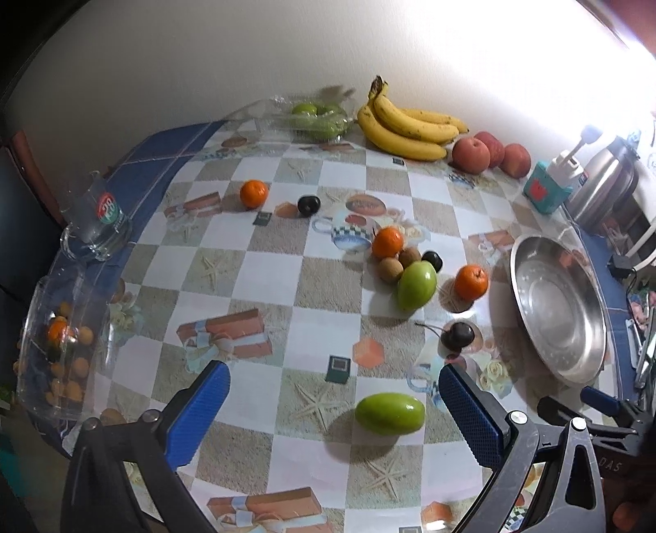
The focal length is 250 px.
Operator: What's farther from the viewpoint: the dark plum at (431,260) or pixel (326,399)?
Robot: the dark plum at (431,260)
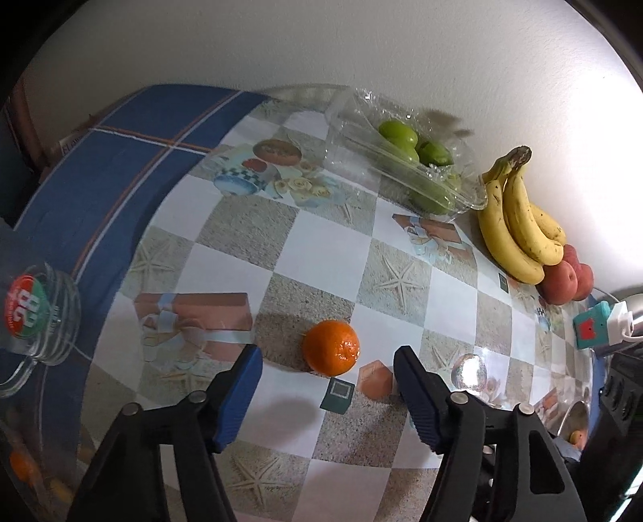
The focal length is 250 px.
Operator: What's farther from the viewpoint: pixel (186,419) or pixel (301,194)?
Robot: pixel (301,194)
